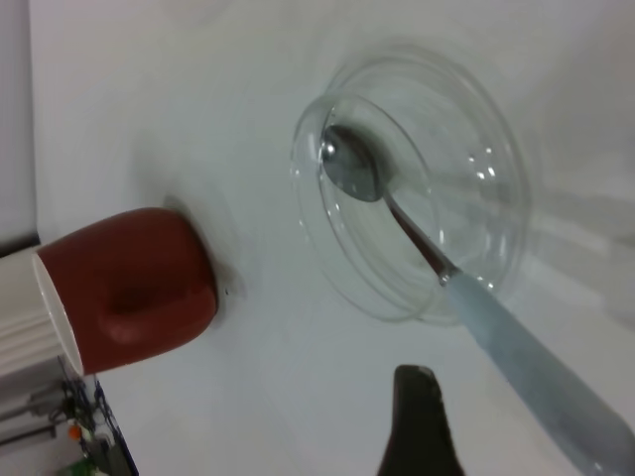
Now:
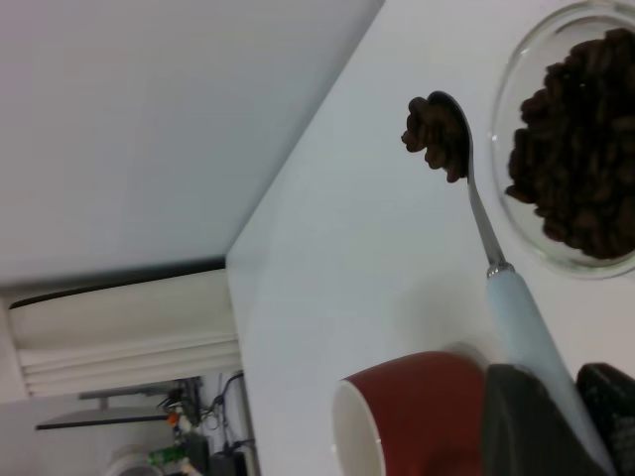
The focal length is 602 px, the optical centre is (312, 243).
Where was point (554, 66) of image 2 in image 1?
out of view
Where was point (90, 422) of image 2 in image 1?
out of view
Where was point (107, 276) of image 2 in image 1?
out of view
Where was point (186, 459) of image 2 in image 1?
[97, 469]
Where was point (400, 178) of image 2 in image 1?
[89, 57]
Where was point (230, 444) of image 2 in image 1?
[117, 431]
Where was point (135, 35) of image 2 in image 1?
out of view
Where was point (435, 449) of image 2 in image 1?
[122, 285]
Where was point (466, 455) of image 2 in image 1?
[159, 285]
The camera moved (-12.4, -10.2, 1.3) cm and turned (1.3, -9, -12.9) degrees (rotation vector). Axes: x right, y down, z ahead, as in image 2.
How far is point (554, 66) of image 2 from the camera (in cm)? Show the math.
In image 1: out of view, so can't triangulate
Estimated depth ~ 21.2 cm
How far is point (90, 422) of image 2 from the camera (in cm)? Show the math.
In image 1: out of view, so can't triangulate
Estimated depth ~ 168.0 cm
